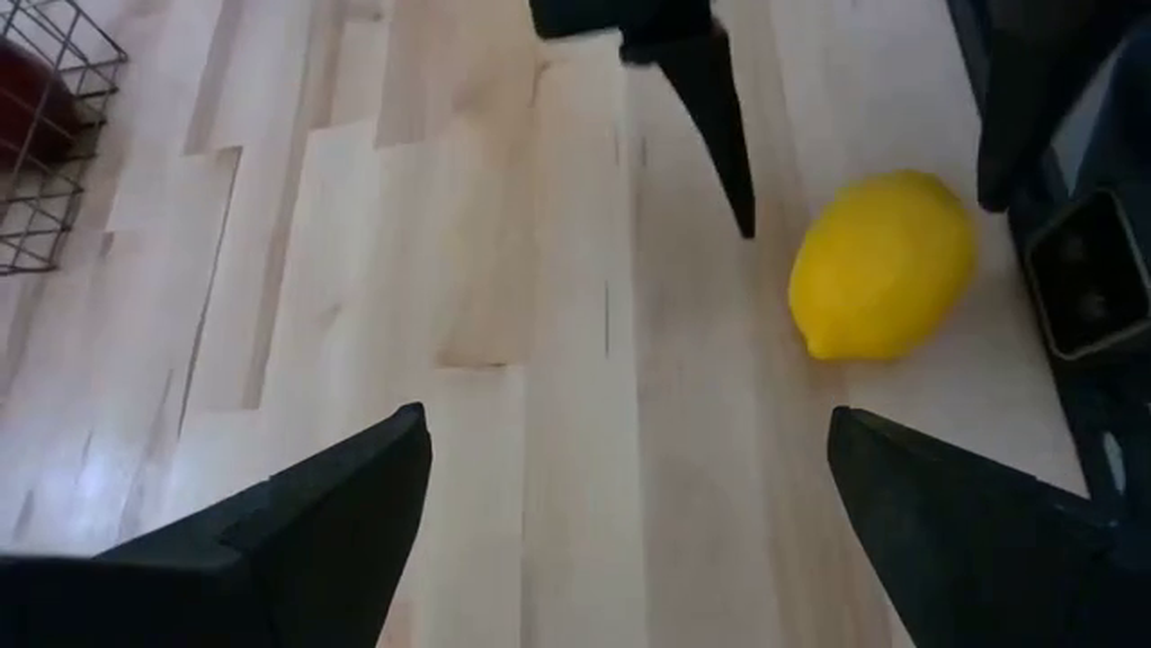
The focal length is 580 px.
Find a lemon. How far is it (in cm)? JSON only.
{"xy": [882, 263], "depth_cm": 17.2}
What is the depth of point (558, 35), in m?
0.15
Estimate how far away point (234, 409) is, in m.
0.27
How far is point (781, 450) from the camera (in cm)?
20.7
